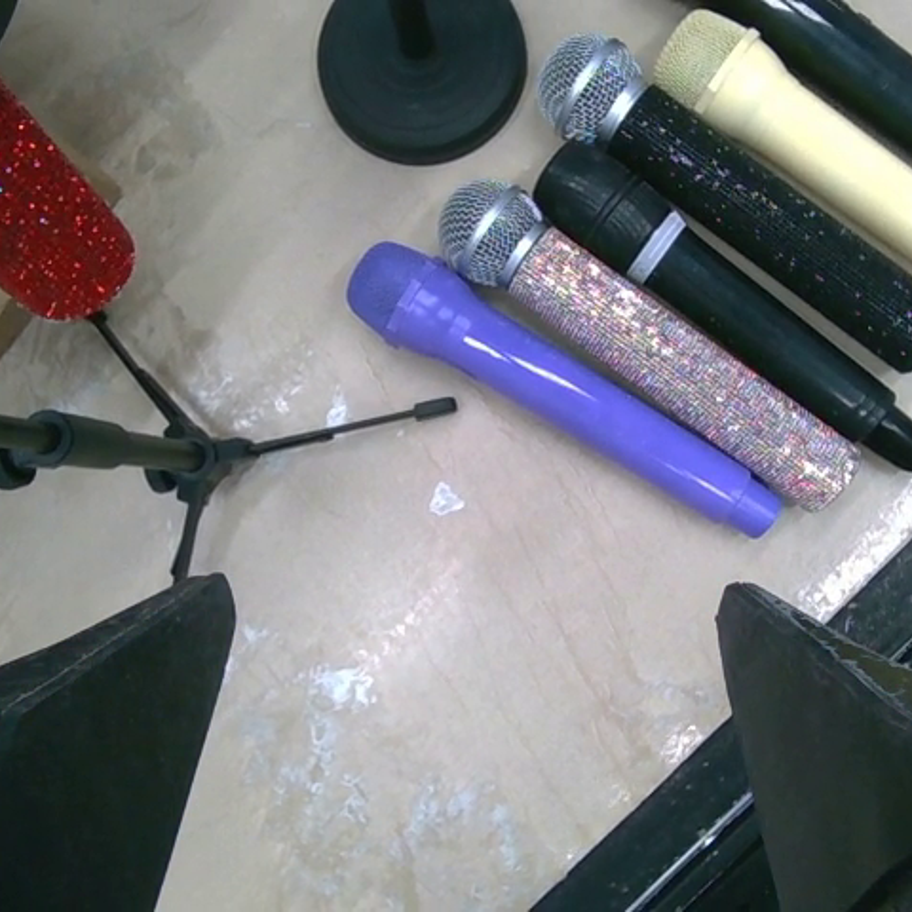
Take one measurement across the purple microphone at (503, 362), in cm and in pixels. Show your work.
Real span ≈ 23.1 cm
Edges: (358, 264), (759, 535)
Span in pixels = √((759 − 358)² + (535 − 264)²) = 484 px
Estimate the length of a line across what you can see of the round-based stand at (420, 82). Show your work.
Real span ≈ 10.4 cm
Edges: (322, 82), (523, 82)
Span in pixels = 523 − 322 = 201 px
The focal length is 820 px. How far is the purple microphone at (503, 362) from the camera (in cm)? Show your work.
Depth = focal length × real span / span in pixels = 820 × 23.1 / 484 = 39.1 cm
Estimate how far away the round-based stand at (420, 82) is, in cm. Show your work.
Depth = focal length × real span / span in pixels = 820 × 10.4 / 201 = 42.4 cm
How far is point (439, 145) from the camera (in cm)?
41.9
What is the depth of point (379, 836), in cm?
42.0
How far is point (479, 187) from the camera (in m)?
0.39
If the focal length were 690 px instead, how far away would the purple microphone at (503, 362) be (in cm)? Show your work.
Depth = focal length × real span / span in pixels = 690 × 23.1 / 484 = 32.9 cm
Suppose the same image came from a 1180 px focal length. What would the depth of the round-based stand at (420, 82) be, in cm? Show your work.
Depth = focal length × real span / span in pixels = 1180 × 10.4 / 201 = 61.1 cm
